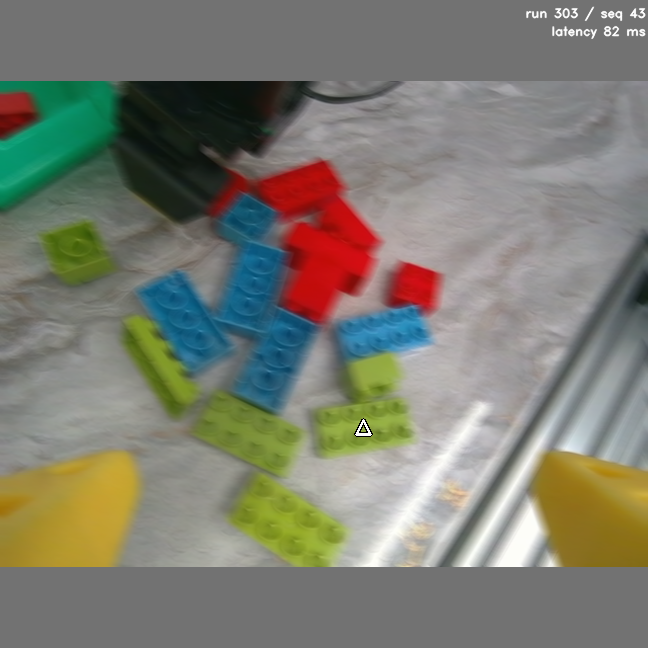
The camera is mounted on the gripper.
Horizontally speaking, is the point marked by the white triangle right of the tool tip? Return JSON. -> {"estimate": true}
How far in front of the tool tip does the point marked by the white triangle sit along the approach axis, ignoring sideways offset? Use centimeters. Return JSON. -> {"estimate_cm": 14}
